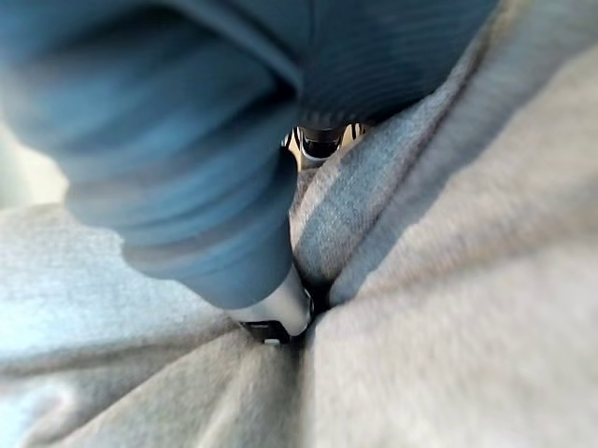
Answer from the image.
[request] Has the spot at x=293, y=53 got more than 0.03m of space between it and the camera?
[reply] yes
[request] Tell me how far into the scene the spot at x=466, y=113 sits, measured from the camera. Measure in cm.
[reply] approximately 8.3cm
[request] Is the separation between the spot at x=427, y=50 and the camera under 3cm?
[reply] no
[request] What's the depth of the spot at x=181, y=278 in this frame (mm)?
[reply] approximately 70mm
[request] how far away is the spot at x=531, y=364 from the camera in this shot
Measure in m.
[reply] approximately 0.043m
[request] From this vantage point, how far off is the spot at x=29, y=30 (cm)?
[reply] approximately 3.5cm
